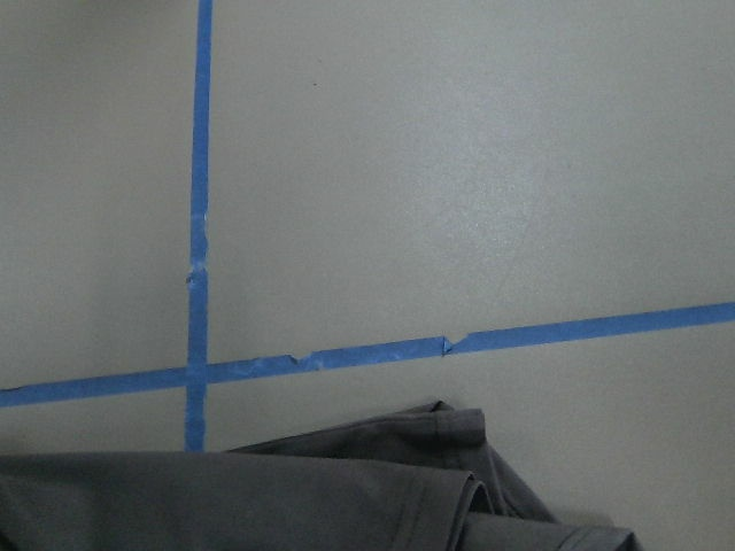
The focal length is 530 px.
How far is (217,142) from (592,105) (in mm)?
236

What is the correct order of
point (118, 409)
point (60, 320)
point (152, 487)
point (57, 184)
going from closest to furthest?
1. point (152, 487)
2. point (118, 409)
3. point (60, 320)
4. point (57, 184)

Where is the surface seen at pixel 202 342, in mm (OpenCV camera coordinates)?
(-86, 36, 274)

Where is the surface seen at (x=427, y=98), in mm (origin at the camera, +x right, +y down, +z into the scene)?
(38, -113, 341)

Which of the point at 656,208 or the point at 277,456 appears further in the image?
the point at 656,208

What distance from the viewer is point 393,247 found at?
295 millimetres

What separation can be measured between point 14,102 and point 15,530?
0.886ft

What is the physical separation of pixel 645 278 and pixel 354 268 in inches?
6.09

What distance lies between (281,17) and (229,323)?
23.2 centimetres

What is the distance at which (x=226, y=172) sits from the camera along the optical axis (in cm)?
32.0

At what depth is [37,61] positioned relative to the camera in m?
0.37

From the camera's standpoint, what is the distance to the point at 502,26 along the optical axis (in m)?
0.37

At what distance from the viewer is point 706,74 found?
1.118 feet

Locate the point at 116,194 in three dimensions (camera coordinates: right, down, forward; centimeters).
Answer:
(-15.0, -4.7, 31.6)

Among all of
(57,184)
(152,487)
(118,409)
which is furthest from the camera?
(57,184)

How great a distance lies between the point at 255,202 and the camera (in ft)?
1.02

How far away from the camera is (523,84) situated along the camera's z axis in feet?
1.12

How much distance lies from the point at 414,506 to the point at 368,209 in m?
0.16

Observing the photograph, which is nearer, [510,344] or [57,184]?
[510,344]

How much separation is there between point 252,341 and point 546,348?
149 millimetres

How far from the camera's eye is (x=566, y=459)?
243 mm

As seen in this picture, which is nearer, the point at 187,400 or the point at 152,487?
the point at 152,487

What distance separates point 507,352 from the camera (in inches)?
10.45
